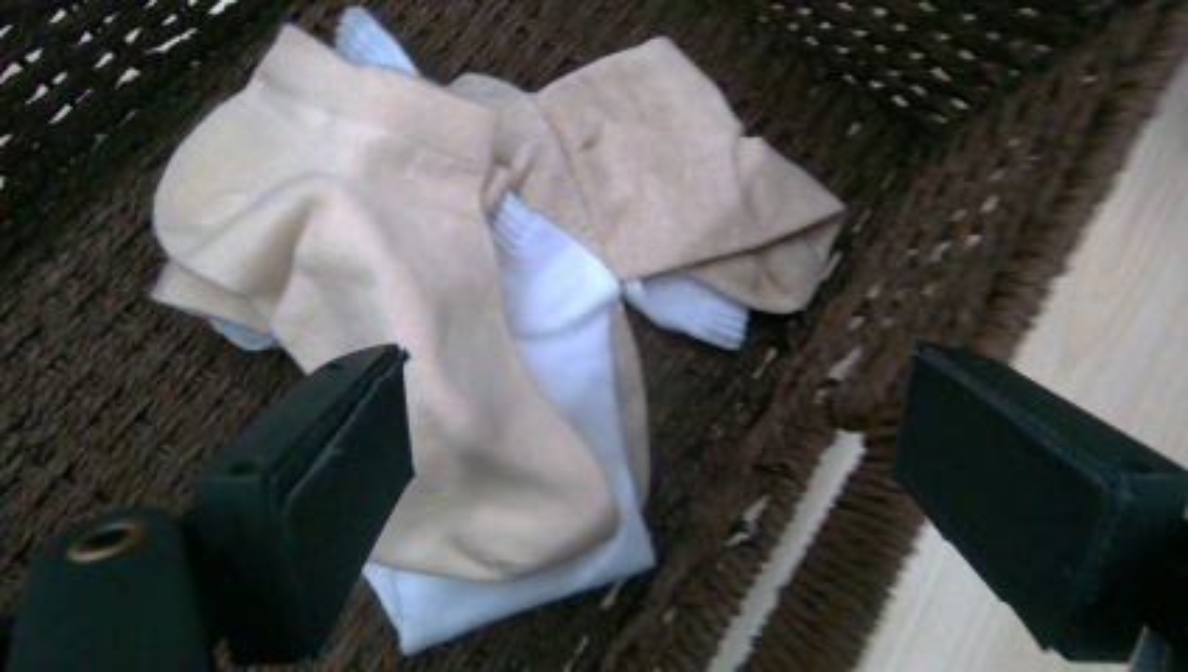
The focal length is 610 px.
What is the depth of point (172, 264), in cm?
17.1
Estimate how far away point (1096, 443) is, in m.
0.064
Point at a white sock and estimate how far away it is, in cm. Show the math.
Location: (682, 303)
Edges: (623, 283), (747, 327)
Size in pixels = √((747 - 623)² + (327 - 283)²) = 132 px
Real size ≈ 4.7 cm
Distance = focal length · real size / size in pixels = 610 · 4.7 / 132 = 21.7 cm
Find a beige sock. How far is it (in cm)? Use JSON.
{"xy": [332, 183], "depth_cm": 16.4}
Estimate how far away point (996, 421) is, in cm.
7.3
